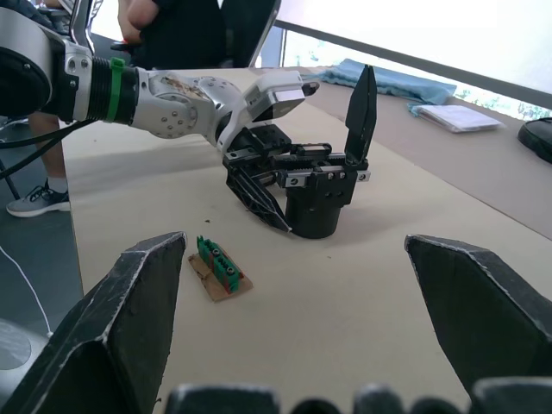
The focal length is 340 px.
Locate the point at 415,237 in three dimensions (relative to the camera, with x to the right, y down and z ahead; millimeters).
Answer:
(41, 10, 102)

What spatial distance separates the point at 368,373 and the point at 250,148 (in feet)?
0.65

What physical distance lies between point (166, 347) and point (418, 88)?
0.75 metres

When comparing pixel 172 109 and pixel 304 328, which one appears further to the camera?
pixel 172 109

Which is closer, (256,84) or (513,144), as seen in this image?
(256,84)

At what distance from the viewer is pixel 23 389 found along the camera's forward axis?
5.1 centimetres

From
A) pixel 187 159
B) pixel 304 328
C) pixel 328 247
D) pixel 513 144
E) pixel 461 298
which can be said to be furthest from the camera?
pixel 513 144

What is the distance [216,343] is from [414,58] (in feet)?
3.50

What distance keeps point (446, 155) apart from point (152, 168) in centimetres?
38.7

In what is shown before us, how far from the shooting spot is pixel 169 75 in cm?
33.4

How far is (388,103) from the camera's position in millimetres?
668

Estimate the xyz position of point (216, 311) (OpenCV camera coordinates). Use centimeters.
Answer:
(-3.9, 6.7, 21.2)

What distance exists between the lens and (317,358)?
191mm

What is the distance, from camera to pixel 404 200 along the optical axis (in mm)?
356

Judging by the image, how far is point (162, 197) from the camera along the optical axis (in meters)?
0.32

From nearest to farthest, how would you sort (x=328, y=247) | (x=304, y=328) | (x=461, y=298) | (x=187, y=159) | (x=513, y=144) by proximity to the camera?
(x=461, y=298) < (x=304, y=328) < (x=328, y=247) < (x=187, y=159) < (x=513, y=144)

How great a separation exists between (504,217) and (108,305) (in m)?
0.39

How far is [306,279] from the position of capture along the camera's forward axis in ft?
0.80

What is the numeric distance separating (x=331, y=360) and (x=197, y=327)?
0.08 metres

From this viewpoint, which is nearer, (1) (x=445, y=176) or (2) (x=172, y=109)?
(2) (x=172, y=109)

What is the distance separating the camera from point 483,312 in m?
0.07

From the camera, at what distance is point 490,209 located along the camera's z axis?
0.36 m

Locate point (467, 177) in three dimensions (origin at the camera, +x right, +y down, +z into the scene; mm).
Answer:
(237, -34, 424)
